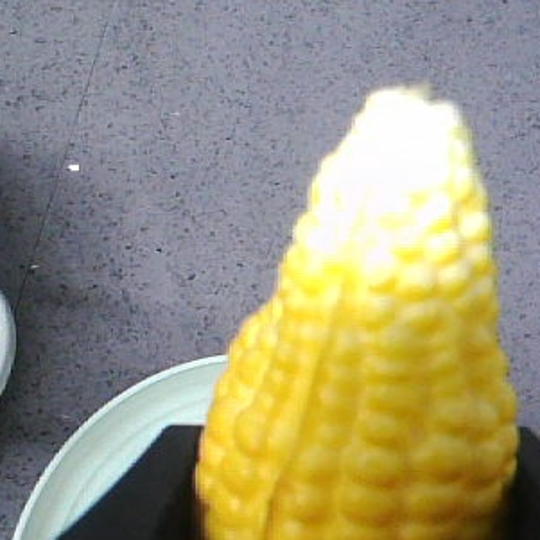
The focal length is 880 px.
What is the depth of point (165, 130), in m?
0.467
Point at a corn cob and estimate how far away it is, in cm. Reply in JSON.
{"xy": [357, 463], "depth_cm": 9.1}
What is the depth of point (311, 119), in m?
0.481
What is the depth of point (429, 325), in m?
0.092
